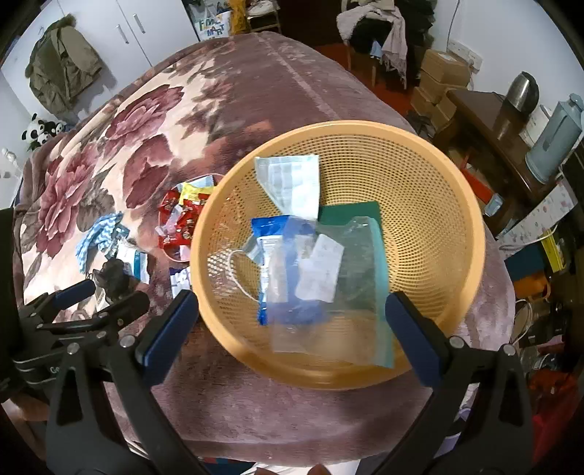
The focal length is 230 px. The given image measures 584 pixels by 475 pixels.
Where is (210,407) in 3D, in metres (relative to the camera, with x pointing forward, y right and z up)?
(0.207, -0.098, -0.220)

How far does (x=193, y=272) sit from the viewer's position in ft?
0.654

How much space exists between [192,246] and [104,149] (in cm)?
80.2

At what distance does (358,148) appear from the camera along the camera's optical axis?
25.7 cm

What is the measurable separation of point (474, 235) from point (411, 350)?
4.61 inches

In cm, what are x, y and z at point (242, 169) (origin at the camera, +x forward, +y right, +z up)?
(26.3, -5.6, 7.7)

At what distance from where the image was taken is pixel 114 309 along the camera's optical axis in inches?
4.36

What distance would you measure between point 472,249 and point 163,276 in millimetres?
390

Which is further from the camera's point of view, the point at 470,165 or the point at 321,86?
the point at 470,165

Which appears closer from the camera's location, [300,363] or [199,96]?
[300,363]

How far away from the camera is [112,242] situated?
1.209 ft

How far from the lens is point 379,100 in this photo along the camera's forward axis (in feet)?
1.477

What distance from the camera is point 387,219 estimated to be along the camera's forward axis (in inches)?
10.69

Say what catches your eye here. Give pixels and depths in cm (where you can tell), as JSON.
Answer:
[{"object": "hanging green jacket", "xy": [61, 69]}, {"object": "dark wooden table", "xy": [485, 121]}, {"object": "plush floral blanket", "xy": [120, 154], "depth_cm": 52.7}, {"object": "clear bag", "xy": [328, 277]}, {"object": "orange basket", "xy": [456, 204], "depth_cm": 16.4}, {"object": "face mask", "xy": [292, 182], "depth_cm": 28.9}]

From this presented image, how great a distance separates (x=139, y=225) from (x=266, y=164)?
0.276 m

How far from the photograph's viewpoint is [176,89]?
622 millimetres

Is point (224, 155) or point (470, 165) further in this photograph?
point (470, 165)

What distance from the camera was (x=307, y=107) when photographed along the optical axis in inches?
15.85
